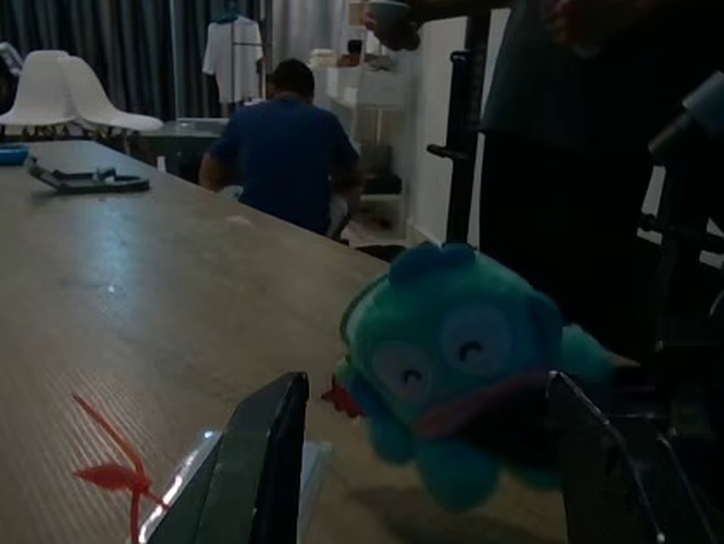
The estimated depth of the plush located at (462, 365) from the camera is 248 mm.
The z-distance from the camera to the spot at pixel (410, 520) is 289 mm.
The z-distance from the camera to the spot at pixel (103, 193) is 915 mm.
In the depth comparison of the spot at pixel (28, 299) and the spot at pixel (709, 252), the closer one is the spot at pixel (709, 252).
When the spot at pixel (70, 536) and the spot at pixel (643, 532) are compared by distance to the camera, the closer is the spot at pixel (643, 532).
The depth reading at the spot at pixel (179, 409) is 385 mm.
